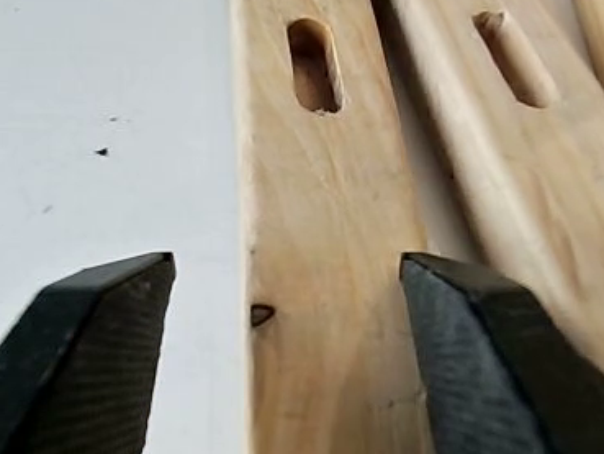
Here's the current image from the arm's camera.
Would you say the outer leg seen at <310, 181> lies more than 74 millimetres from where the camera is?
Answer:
yes
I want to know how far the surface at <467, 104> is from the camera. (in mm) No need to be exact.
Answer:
117 millimetres
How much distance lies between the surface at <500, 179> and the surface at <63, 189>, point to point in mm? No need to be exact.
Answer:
103 millimetres
